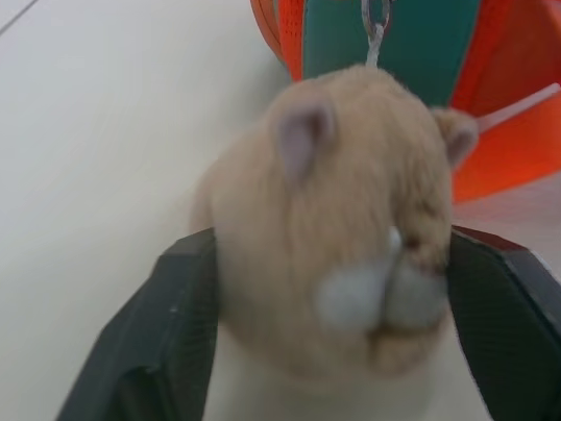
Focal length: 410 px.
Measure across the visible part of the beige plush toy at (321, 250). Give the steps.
Actual size: about 7.4 cm
Opposite edges: (301, 377), (352, 65)
Size in the image = sqrt((352 - 301)^2 + (377 - 65)^2) = 316 px
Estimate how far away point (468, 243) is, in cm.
8.2
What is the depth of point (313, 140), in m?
0.082
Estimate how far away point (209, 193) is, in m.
0.099
